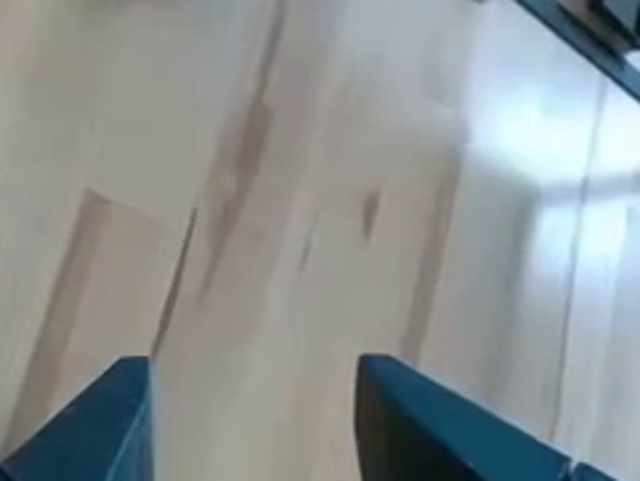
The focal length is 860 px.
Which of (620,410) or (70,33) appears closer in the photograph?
(70,33)

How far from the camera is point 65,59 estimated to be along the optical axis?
300mm

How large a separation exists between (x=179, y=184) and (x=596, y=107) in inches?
10.73

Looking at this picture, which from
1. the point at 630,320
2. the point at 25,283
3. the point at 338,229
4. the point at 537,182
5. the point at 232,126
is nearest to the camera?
the point at 25,283

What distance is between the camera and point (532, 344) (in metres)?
0.450

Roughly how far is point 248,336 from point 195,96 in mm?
95

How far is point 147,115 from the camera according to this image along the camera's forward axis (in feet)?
1.050

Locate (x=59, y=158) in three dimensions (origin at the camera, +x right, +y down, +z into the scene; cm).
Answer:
(-9.1, -2.9, 29.6)

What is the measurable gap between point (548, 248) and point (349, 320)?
14.0 cm

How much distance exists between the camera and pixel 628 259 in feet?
1.665

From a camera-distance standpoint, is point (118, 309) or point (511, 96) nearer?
point (118, 309)

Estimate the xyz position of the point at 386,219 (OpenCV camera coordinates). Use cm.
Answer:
(2.8, -0.9, 39.3)

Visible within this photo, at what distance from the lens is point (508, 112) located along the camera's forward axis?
45.3cm

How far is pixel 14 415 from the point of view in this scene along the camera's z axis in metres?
0.277

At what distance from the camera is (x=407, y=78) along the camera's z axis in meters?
0.410

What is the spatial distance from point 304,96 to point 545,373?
0.634ft

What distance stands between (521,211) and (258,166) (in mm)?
161

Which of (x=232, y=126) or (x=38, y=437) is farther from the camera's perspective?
(x=232, y=126)

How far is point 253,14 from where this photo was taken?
356 millimetres

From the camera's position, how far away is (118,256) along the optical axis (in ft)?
1.006

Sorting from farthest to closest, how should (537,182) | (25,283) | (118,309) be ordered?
(537,182), (118,309), (25,283)

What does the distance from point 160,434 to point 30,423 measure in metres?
0.051

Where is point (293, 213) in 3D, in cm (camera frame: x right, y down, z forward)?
(-1.2, -1.1, 36.0)
